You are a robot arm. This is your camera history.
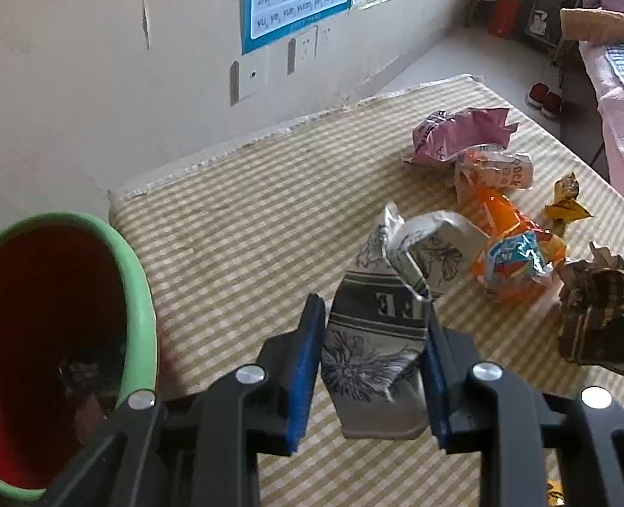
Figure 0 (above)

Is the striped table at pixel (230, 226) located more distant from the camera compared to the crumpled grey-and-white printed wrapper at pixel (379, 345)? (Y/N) Y.
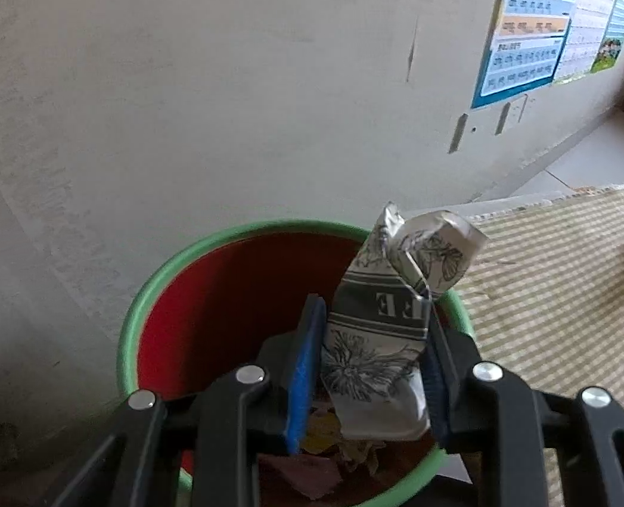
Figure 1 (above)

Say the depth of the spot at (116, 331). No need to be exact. It's roughly 461 millimeters from the lens.
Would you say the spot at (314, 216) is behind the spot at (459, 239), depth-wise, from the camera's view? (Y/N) Y.
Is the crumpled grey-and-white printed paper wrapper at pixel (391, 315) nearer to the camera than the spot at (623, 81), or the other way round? The crumpled grey-and-white printed paper wrapper at pixel (391, 315), by the look of it.
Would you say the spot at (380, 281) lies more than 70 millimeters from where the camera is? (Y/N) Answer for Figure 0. Y.
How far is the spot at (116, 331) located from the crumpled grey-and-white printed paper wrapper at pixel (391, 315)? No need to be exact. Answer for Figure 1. 478 millimeters
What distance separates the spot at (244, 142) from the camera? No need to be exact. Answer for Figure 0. It's 367 millimeters away.
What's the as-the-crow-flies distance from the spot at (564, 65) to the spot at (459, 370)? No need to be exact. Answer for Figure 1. ~1037 millimeters
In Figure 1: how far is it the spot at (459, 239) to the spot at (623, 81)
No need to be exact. Around 2139 millimeters.
